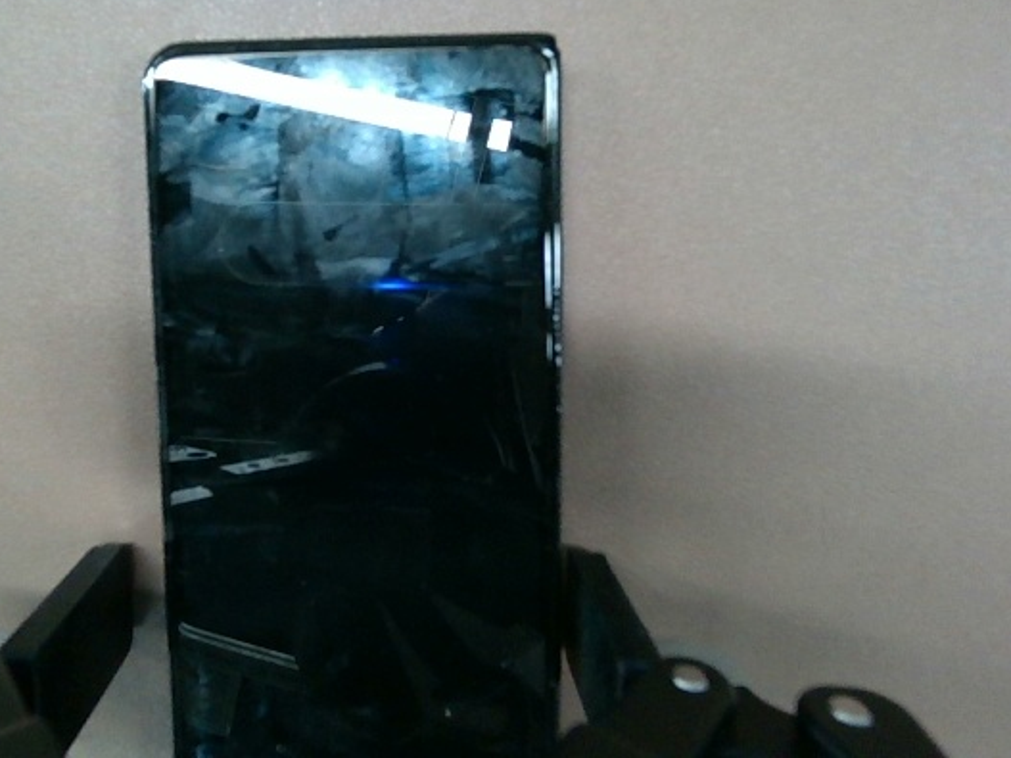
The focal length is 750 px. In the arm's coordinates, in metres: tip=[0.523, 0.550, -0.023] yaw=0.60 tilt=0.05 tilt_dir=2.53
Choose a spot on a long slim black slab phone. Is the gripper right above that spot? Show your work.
Long slim black slab phone: at (361, 373)
Where the gripper would land: (355, 570)
Gap right in the picture ≈ 0.004 m
Gap up in the picture ≈ 0.049 m
Picture right, in the arm's axes = (cos(yaw), sin(yaw)) = (cos(0.60), sin(0.60)) = (0.825, 0.565)
Picture up, in the arm's axes = (-sin(yaw), cos(yaw)) = (-0.565, 0.825)
Move = gap right × picture right + gap up × picture up = 0.004 × (0.825, 0.565) + 0.049 × (-0.565, 0.825) = (-0.024, 0.043) m
New position = tip + move = (0.523, 0.550) + (-0.024, 0.043) = (0.499, 0.593) m
Distance to move = √((-0.024)² + 0.043²) = 0.049 m
Lined up (within 0.02 m)? 0.049 ≥ 0.02, so no
